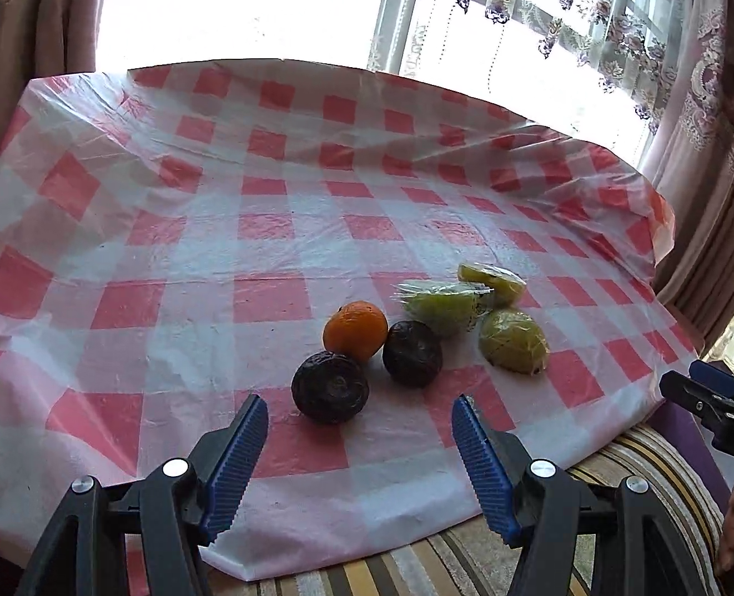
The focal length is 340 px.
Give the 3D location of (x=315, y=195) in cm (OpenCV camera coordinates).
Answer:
(-6.4, -12.9, 41.3)

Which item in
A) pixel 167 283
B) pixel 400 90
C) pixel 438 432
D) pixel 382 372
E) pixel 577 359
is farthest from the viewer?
pixel 400 90

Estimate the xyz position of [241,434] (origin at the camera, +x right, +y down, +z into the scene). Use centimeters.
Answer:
(-3.6, 3.9, 8.9)

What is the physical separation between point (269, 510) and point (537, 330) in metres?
0.221

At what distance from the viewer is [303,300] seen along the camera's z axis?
25.6 cm

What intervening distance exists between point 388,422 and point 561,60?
991mm

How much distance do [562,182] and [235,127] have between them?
0.593 m

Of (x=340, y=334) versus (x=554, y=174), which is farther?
(x=554, y=174)

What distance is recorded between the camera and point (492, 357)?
0.241 m

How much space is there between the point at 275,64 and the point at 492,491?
62.9 centimetres

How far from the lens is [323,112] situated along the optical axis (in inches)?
20.81

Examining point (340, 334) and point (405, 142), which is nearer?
point (340, 334)

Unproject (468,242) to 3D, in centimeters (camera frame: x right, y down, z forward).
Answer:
(12.0, -6.6, 39.1)

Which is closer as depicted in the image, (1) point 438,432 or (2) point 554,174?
(1) point 438,432

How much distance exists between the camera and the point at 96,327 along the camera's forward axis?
190 mm

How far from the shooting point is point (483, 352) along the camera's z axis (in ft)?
0.811

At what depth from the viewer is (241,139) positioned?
1.478ft

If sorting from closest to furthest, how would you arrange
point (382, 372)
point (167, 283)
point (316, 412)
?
1. point (316, 412)
2. point (382, 372)
3. point (167, 283)

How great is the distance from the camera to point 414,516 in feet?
0.472

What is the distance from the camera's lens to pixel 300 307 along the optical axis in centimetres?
25.0

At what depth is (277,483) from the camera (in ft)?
0.484

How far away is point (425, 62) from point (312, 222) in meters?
0.539

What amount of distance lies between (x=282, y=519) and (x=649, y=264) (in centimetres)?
60.9
